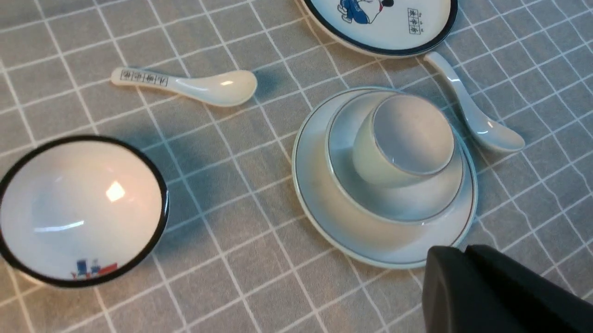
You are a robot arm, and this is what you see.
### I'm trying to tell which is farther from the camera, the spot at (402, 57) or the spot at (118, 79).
spot at (402, 57)

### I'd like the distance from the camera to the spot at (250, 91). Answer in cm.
38.1

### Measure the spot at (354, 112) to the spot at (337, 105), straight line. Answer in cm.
3.6

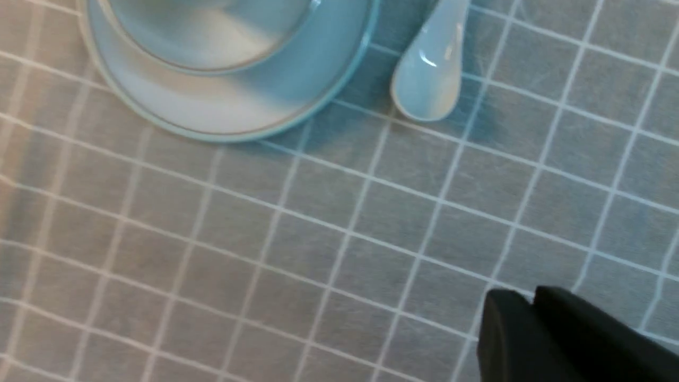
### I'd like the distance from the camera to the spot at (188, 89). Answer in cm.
30.3

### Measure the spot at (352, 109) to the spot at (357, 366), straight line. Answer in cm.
17.0

